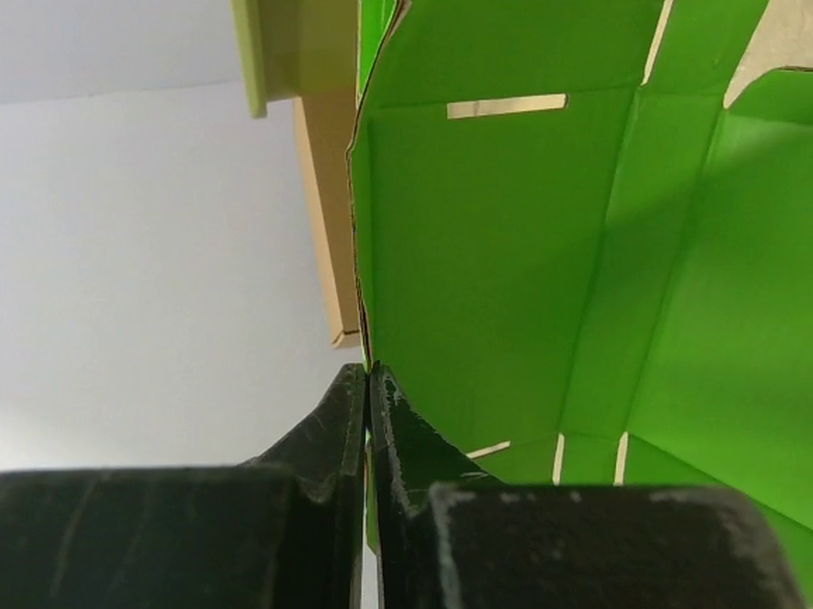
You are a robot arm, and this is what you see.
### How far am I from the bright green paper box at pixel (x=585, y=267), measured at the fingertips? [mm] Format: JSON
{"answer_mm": 75}

